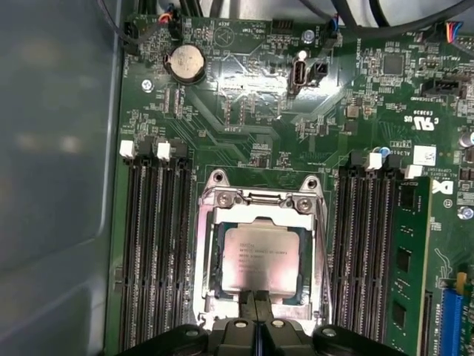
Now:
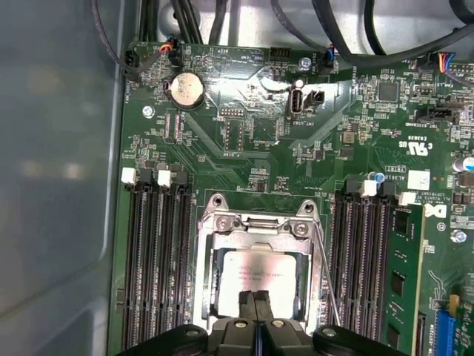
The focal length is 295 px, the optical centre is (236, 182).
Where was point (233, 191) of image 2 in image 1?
[234, 167]
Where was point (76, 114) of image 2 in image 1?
[73, 80]
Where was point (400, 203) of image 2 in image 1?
[406, 177]
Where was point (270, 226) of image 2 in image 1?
[272, 202]
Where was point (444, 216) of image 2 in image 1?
[450, 192]
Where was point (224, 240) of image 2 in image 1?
[225, 215]
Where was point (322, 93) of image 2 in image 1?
[326, 65]
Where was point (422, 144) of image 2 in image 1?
[428, 118]
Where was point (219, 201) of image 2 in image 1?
[220, 177]
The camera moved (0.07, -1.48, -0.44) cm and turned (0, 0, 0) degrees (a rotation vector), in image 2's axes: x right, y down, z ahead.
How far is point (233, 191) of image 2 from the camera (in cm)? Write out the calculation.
Match in image 1: (234, 167)
Lens distortion: small
Without the rotation = (234, 167) rotated by (0, 0, 0) degrees = (234, 167)
Shift in y = 167 - 191 = -24 px
Pixels from centre = 167 - 182 = -15 px
Depth = (focal length * move down - pixels from centre * move ahead) / shift = (295 * (-1.48) - (-15) * (-0.44)) / (-24) = (-436.6 - 6.6) / (-24) = -443.2 / (-24) = 18.5 cm
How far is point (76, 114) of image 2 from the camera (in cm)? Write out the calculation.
Match in image 1: (73, 80)
Lens distortion: small
Without the rotation = (73, 80) rotated by (0, 0, 0) degrees = (73, 80)
Shift in y = 80 - 114 = -34 px
Pixels from centre = 80 - 182 = -102 px
Depth = (focal length * move down - pixels from centre * move ahead) / shift = (295 * (-1.48) - (-102) * (-0.44)) / (-34) = (-436.6 - 44.88) / (-34) = -481.48 / (-34) = 14.2 cm
